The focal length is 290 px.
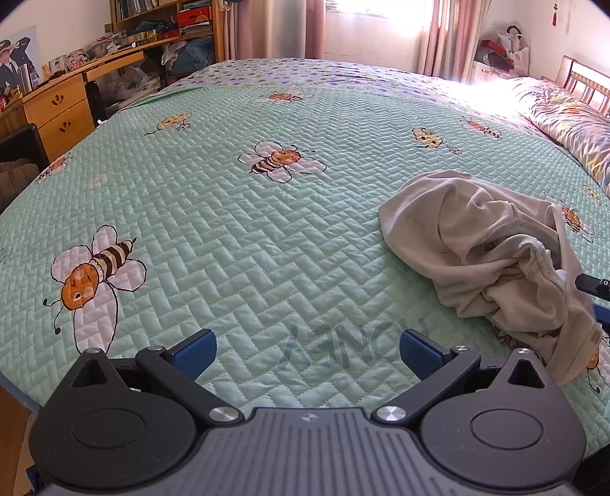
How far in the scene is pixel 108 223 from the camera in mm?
309

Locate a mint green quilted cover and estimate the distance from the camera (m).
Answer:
(236, 228), 0.303 m

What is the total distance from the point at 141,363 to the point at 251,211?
263mm

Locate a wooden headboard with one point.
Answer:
(586, 80)

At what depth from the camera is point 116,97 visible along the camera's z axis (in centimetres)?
143.1

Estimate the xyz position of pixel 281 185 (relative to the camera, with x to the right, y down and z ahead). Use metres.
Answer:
(-0.035, -0.102, 0.363)

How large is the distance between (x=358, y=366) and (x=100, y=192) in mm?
454

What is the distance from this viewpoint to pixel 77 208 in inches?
13.11

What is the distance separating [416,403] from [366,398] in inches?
5.59

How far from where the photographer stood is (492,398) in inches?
2.26

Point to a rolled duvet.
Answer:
(572, 118)

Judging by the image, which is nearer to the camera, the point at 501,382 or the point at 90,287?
the point at 501,382

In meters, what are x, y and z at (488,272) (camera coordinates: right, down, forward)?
(0.153, 0.007, 0.208)

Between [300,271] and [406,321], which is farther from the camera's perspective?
[300,271]

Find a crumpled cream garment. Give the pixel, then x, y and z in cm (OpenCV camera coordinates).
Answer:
(477, 236), at (15.3, -2.5, 22.5)

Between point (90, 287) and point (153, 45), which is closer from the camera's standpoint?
point (90, 287)

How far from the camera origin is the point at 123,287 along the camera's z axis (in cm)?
24.0

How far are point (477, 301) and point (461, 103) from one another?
1.04m

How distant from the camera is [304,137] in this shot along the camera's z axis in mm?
480

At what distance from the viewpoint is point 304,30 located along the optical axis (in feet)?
5.45

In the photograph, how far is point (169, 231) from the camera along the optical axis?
11.77 inches
